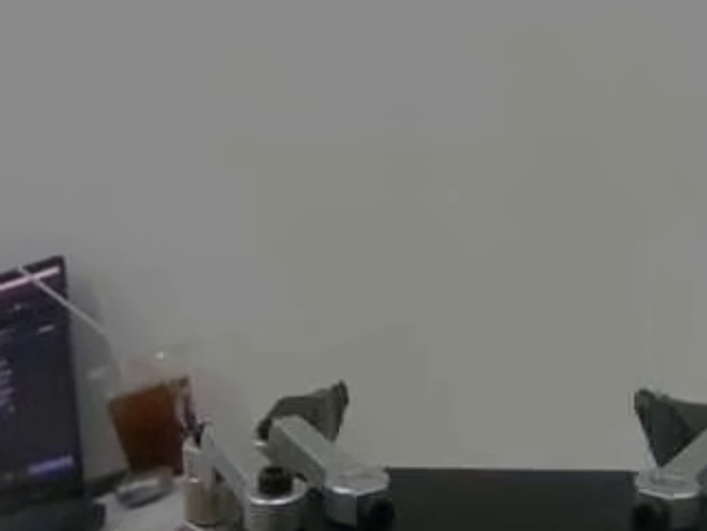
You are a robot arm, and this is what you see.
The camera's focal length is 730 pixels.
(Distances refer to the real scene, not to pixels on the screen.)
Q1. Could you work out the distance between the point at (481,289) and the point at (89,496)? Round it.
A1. 0.44 meters

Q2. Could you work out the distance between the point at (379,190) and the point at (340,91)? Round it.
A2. 0.11 meters

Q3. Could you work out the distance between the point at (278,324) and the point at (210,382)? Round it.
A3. 0.10 meters

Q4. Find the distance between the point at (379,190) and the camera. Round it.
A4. 0.74 meters

